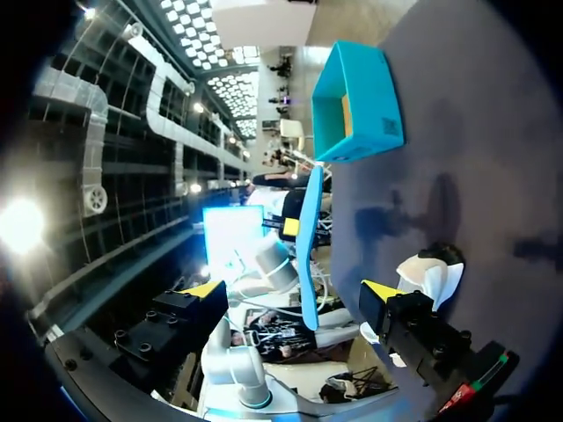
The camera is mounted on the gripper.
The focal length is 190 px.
### Kindly provide the distance between the surface at 384,149 and the surface at 397,251.
27 centimetres

### How far away does the surface at 435,168 sit from the point where this was shot?
27 centimetres

### Tell me how far it is between the surface at 435,168 and the surface at 347,353.
329 centimetres

### Quick one: depth of the surface at 397,251?
42 centimetres

### How far does the camera sit from the surface at 383,167?
47 centimetres

### If I'm looking through this camera, how far away is the surface at 347,353?
241 centimetres

### 100 centimetres — is the surface at 384,149 closer than that to the camera?
yep

